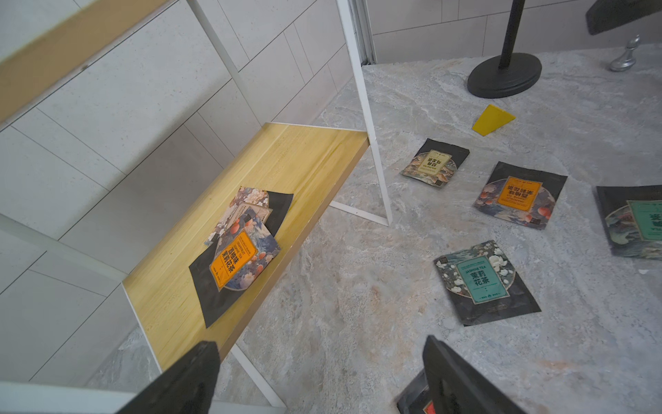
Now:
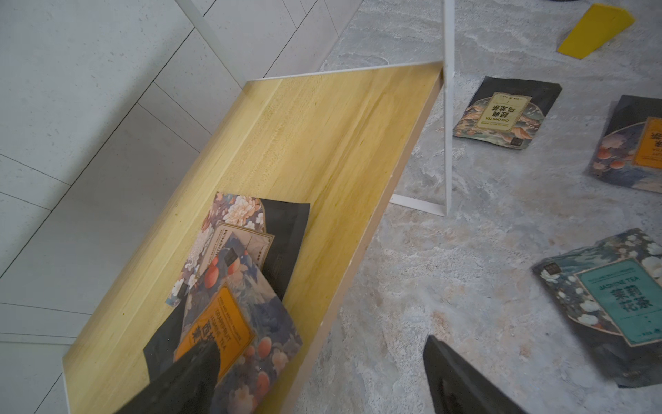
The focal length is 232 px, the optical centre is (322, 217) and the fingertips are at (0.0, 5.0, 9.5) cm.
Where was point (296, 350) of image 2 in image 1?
[278, 252]
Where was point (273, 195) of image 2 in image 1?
[275, 189]
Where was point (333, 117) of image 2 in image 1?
[313, 152]
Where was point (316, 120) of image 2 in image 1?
[304, 153]
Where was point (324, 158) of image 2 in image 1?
[304, 173]
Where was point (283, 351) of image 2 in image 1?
[271, 254]
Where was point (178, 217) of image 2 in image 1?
[212, 200]
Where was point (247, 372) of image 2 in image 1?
[251, 267]
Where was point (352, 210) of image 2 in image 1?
[314, 198]
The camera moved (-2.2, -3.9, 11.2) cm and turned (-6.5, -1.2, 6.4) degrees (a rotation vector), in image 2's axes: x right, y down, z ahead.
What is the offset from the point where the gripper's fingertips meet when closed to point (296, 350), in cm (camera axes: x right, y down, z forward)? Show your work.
Match in image 1: (278, 252)
Lens distortion: small
Corrected for the turn = (278, 252) rotated by (6.5, 1.2, -6.4) degrees = (286, 230)
Parallax in y = 230 − 350 = -120 px
Pixels from centre = 230 − 217 = 13 px
Depth = (focal length × move down − pixels from centre × move ahead) / parallax = (232 × (-3.9) − 13 × 11.2) / (-120) = (-904.8 − 145.6) / (-120) = -1050.4 / (-120) = 8.8 cm
Right of the camera ≈ -1.0 cm
Down from the camera ≈ 4.7 cm
From the fingertips = (right, down, depth) − fingertips = (-1.0, 4.7, 8.8) − (0.0, 5.0, 9.5) = (-1.0, -0.3, -0.7) cm
Is that point where the fingertips would close? yes
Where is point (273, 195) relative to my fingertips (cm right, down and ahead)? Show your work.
Match in image 1: (275, 189)
Lens distortion: small, but non-square pixels can throw off triangulation
Depth by eye ≈ 14.4 cm
Right of the camera = (x − centre x) × depth / focal length = (273 − 322) × 14.4 / 232 = -3.0 cm
Down from the camera = (y − centre y) × depth / focal length = (195 − 217) × 14.4 / 232 = -1.4 cm
From the fingertips = (right, down, depth) − fingertips = (-3.0, -1.4, 14.4) − (0.0, 5.0, 9.5) = (-3.0, -6.4, 4.9) cm
Is that point where the fingertips would close? no
